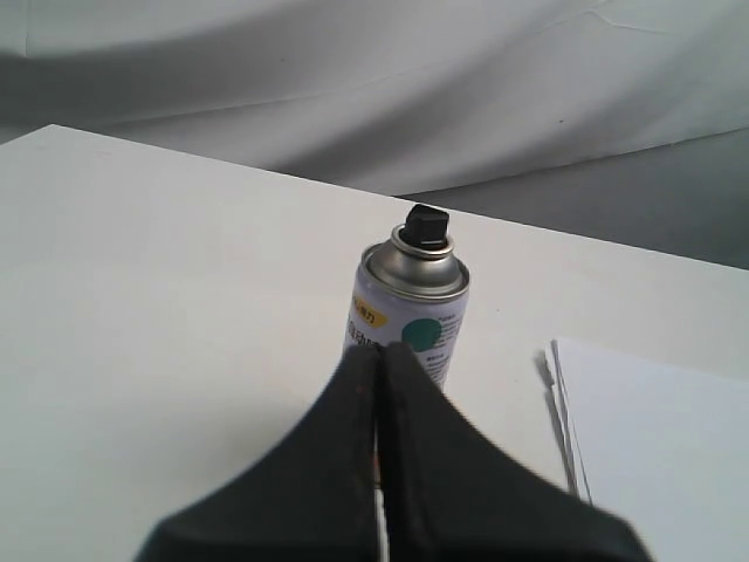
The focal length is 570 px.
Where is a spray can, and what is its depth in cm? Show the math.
Pixel: (412, 308)
Edges: (356, 274), (466, 305)
Span in the image = √((466 − 356)² + (305 − 274)²) = 114 px
Real span ≈ 5.7 cm
Depth = focal length × real span / span in the image = 570 × 5.7 / 114 = 28.5 cm
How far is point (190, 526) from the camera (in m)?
0.061
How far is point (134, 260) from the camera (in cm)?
50.0
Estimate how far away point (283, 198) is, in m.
0.654
